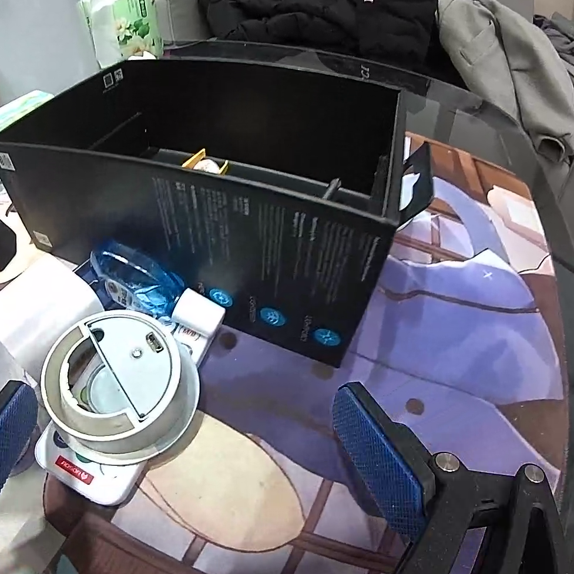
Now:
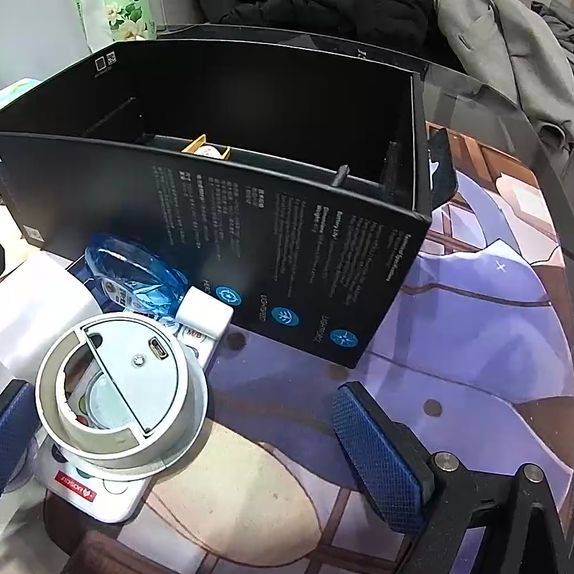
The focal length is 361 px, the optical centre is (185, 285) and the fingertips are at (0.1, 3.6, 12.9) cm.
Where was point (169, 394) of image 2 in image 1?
[162, 384]
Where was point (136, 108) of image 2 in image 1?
[141, 123]
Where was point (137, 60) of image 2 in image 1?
[143, 77]
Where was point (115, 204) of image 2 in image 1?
[119, 212]
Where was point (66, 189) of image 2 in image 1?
[73, 198]
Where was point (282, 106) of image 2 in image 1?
[278, 122]
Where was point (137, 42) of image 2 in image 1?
[142, 60]
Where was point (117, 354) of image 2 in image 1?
[117, 347]
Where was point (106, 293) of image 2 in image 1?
[109, 294]
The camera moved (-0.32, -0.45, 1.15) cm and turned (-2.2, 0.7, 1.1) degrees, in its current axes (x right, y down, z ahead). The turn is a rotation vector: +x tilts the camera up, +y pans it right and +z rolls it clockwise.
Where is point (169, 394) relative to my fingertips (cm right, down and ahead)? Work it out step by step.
Same point in image 1: (162, 384)
Lens distortion: small
Corrected for the turn = (162, 384) rotated by (2.2, -0.7, -1.1) degrees = (160, 370)
Shift in y = 370 − 394 = -24 px
Pixels from centre = 370 − 285 = 85 px
Depth = (focal length × move down − pixels from centre × move ahead) / shift = (361 × (-0.45) − 85 × 1.15) / (-24) = (-162.45 − 97.75) / (-24) = -260.2 / (-24) = 10.8 cm
Right of the camera = (x − centre x) × depth / focal length = (169 − 185) × 10.8 / 361 = -0.5 cm
Down from the camera = (y − centre y) × depth / focal length = (394 − 285) × 10.8 / 361 = 3.3 cm
Offset = (right, down, depth) − fingertips = (-0.5, 3.3, 10.8) − (0.1, 3.6, 12.9) = (-0.6, -0.3, -2.1) cm
Between the fingers? yes
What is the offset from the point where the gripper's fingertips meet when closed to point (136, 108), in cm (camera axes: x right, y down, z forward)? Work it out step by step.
Same point in image 1: (141, 123)
Lens distortion: too large to triangulate
Estimated depth ≈ 22.0 cm
Right of the camera ≈ -3.3 cm
Down from the camera ≈ -11.9 cm
Offset = (right, down, depth) − fingertips = (-3.3, -11.9, 22.0) − (0.1, 3.6, 12.9) = (-3.4, -15.5, 9.1) cm
Between the fingers? no
